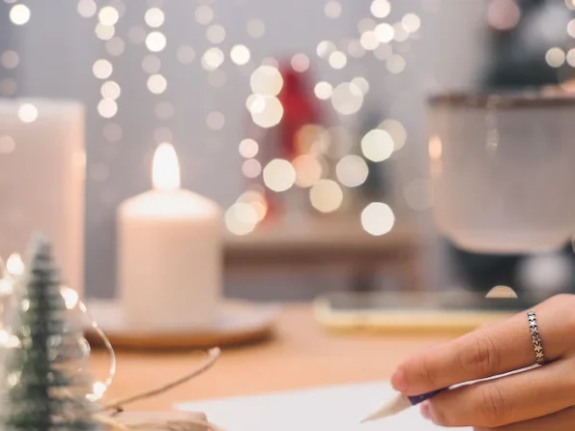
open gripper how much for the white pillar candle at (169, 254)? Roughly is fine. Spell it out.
sixty-five millimetres
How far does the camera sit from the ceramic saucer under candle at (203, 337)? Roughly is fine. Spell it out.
nine hundred seventy-eight millimetres
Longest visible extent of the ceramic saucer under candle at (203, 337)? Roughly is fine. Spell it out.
one hundred twenty-three millimetres
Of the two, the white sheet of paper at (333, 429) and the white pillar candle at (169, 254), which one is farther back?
the white pillar candle
